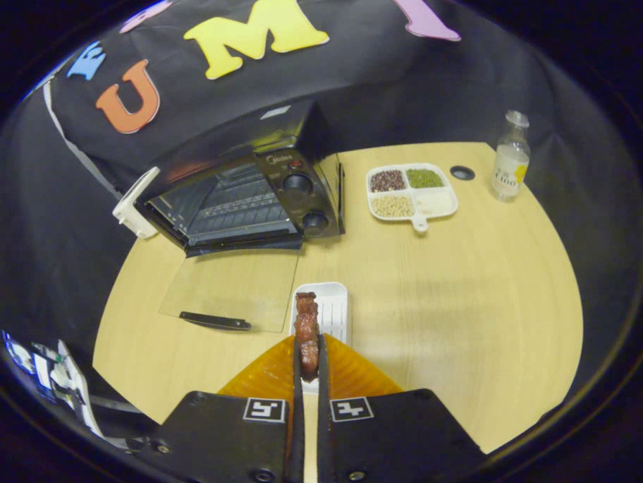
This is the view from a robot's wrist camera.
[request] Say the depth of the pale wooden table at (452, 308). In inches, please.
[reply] 9.8
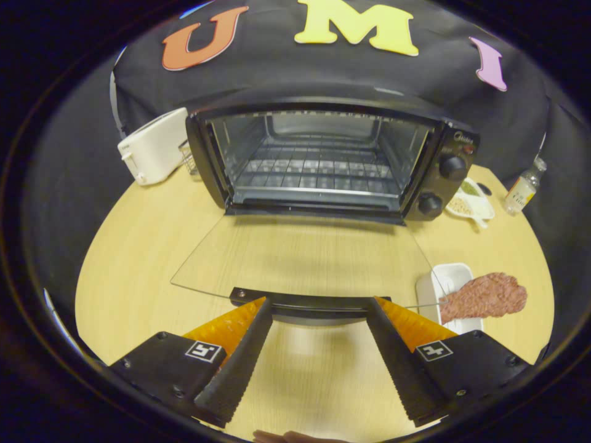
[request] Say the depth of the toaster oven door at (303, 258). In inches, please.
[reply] 10.2
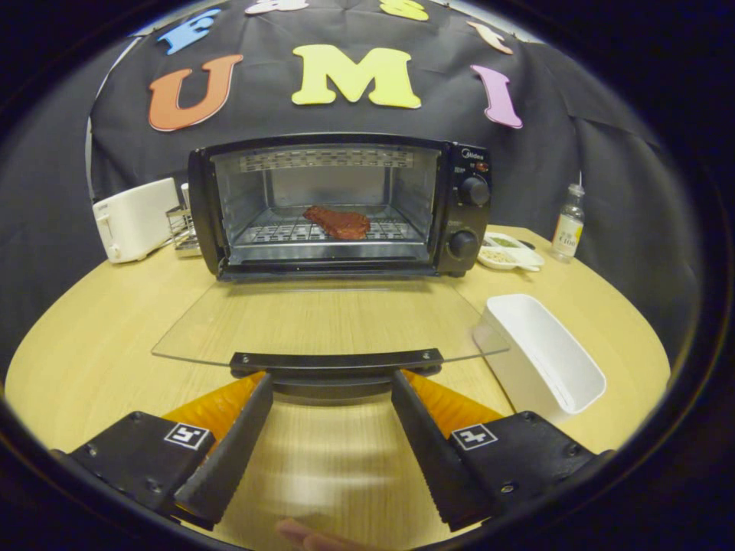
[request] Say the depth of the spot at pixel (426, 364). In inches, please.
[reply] 5.5
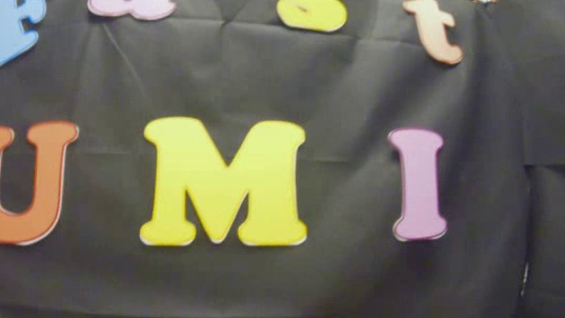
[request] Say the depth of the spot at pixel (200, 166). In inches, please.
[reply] 27.2
